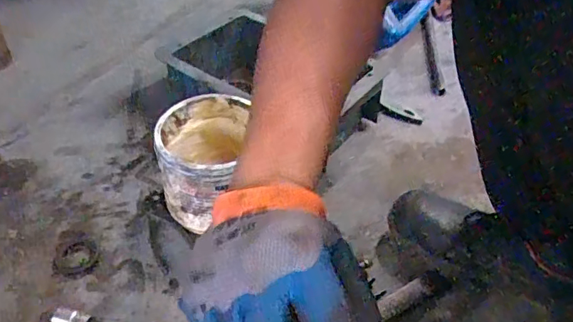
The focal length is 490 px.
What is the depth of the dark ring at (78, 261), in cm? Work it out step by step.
Endpoints: (52, 261), (98, 261)
True size ~ 6.1 cm
Apparent size = 98 - 52 = 46 px
Depth = focal length * true size / apparent size = 490 * 6.1 / 46 = 65.0 cm
